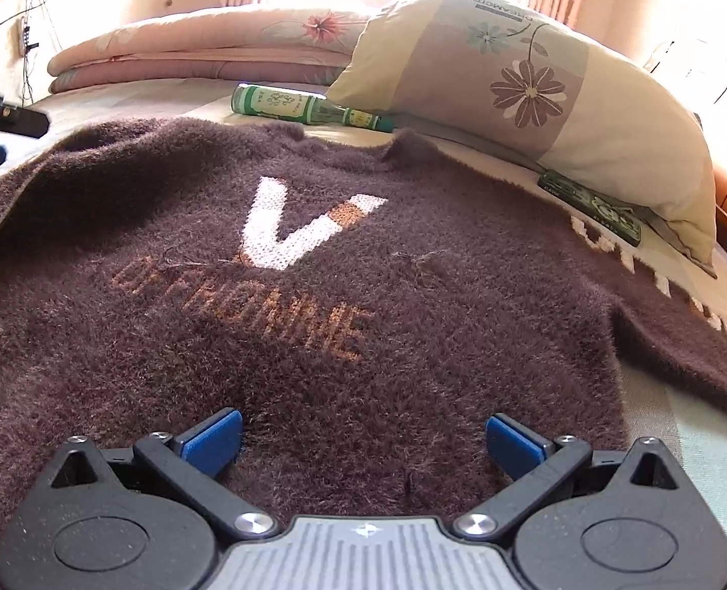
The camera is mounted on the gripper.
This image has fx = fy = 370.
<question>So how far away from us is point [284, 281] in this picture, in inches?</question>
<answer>Around 8.7 inches.</answer>
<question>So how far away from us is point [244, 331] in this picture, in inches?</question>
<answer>Around 7.3 inches.</answer>
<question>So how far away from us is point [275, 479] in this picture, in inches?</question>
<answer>Around 5.2 inches.</answer>
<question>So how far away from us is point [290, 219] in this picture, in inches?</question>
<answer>Around 10.9 inches.</answer>
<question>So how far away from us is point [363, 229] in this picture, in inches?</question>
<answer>Around 11.0 inches.</answer>
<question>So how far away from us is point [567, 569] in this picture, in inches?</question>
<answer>Around 1.7 inches.</answer>
